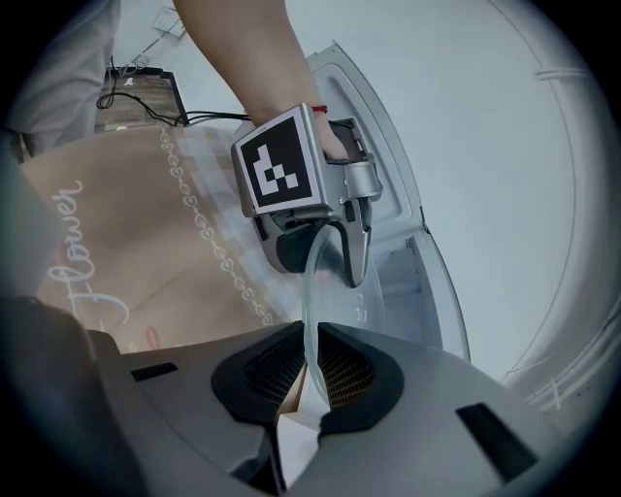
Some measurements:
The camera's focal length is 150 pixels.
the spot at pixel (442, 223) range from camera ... 18.1 inches
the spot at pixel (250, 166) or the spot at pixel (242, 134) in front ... the spot at pixel (250, 166)
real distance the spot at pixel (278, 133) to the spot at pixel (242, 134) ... 9.5 inches
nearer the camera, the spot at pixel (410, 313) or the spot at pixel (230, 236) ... the spot at pixel (230, 236)
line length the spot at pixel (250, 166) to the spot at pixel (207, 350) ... 4.5 inches
